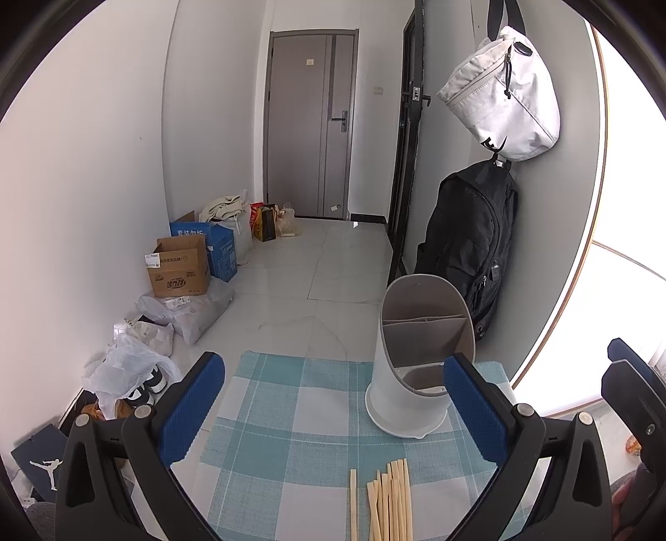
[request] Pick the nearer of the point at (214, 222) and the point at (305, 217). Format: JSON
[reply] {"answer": "point at (214, 222)"}
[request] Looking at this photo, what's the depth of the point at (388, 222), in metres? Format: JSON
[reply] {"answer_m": 2.31}
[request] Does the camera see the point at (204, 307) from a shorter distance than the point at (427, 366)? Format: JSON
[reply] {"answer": false}
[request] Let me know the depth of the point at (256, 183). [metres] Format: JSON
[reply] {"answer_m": 2.35}
